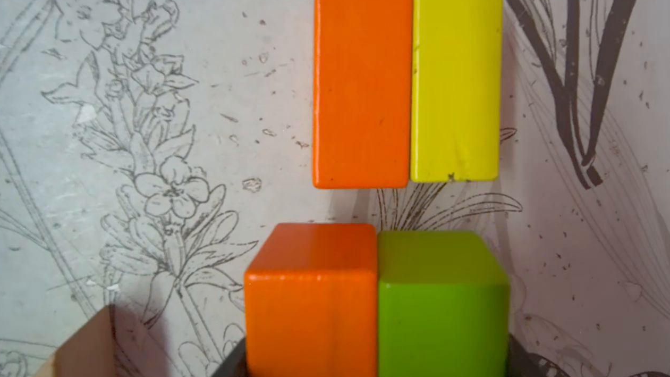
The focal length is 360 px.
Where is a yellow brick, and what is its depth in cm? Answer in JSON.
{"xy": [456, 78], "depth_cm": 11.3}
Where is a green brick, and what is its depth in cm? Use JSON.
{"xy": [443, 354], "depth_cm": 8.1}
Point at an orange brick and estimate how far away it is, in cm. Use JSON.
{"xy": [359, 81], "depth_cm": 10.7}
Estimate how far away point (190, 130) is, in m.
0.127
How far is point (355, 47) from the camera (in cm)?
10.7
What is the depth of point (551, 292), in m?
0.158
